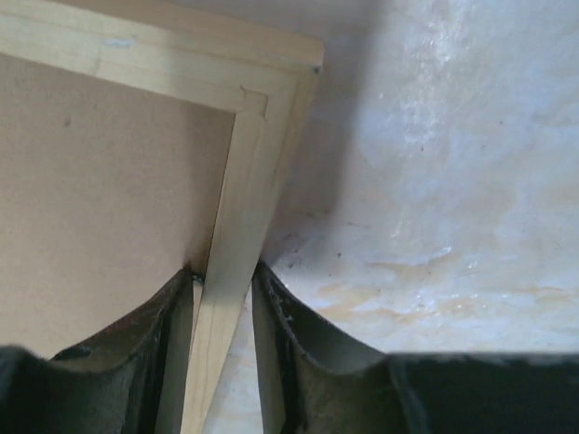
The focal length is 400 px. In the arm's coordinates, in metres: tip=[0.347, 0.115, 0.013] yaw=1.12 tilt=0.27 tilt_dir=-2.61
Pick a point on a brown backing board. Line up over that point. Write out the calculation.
Brown backing board: pixel (29, 175)
Spot straight below the gripper: (220, 268)
Error right in the image ≈ -0.064 m
Error up in the image ≈ 0.034 m
Image right, in the arm's axes = (cos(yaw), sin(yaw)) = (cos(1.12), sin(1.12)) = (0.436, 0.900)
Image up, in the arm's axes = (-sin(yaw), cos(yaw)) = (-0.900, 0.436)
Move = error right · image right + error up · image up = -0.064 · (0.436, 0.900) + 0.034 · (-0.900, 0.436) = (-0.059, -0.043) m
New position = tip + move = (0.347, 0.115) + (-0.059, -0.043) = (0.288, 0.072) m
Length of the move = √((-0.059)² + (-0.043)²) = 0.073 m
Already lined up (within 0.02 m)? 0.073 ≥ 0.02, so no
